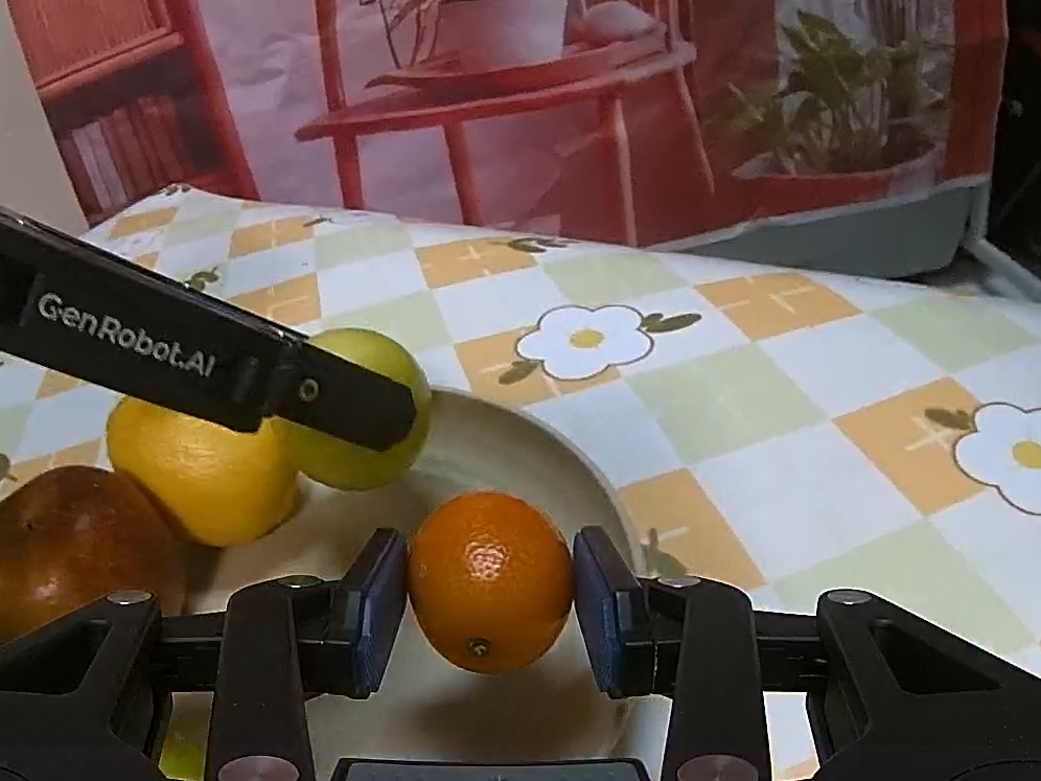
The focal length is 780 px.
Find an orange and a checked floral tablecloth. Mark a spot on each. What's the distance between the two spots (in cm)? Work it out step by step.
Orange: pixel (490, 580), depth ≈ 13.2 cm
Checked floral tablecloth: pixel (893, 450), depth ≈ 23.2 cm
Offset across the image ≈ 13.3 cm
Depth offset = 23.2 − 13.2 = 10.0 cm
Distance = √(offset across the image² + depth offset²) = √(13.3² + 10.0²) = 16.6 cm
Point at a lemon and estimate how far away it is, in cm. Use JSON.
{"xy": [203, 471], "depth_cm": 21.9}
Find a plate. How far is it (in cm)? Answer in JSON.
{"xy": [579, 471], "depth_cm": 21.5}
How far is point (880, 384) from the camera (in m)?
0.26
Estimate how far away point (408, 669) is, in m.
0.20
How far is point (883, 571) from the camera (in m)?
0.19
